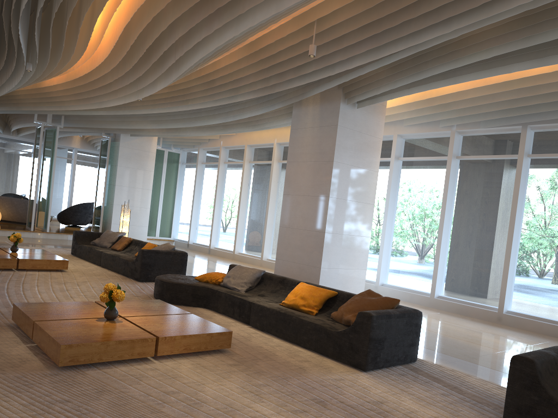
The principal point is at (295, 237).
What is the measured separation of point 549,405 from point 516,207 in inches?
224

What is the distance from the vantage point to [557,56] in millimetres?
5484

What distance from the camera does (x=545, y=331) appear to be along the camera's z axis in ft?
26.0

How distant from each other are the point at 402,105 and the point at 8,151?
17480 millimetres

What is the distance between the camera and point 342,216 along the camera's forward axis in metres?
8.66

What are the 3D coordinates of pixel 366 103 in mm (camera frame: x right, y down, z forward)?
(1220, -2309, 8334)

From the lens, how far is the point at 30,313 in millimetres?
4566

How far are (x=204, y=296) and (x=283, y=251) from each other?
268cm

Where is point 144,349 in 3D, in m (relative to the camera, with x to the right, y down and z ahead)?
(-1.31, 0.97, 4.19)

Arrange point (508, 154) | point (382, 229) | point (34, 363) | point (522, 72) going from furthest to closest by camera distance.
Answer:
point (382, 229), point (508, 154), point (522, 72), point (34, 363)

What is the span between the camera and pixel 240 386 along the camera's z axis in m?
3.90

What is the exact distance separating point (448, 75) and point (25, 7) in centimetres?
621

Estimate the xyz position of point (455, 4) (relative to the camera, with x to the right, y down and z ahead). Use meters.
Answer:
(1.57, -2.29, 4.75)

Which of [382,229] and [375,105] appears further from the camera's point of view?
[382,229]

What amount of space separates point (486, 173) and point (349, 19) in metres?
4.59

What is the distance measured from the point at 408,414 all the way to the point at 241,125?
9.60 meters

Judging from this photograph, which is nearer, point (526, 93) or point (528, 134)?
point (526, 93)

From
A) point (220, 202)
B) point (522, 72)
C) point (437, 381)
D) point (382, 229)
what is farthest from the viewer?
point (220, 202)

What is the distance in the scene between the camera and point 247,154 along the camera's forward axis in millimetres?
14530

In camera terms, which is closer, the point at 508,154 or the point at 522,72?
the point at 522,72

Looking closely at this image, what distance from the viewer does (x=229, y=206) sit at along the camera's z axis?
1535cm

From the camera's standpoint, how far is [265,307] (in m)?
5.81

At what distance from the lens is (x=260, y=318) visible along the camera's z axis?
5.84 metres
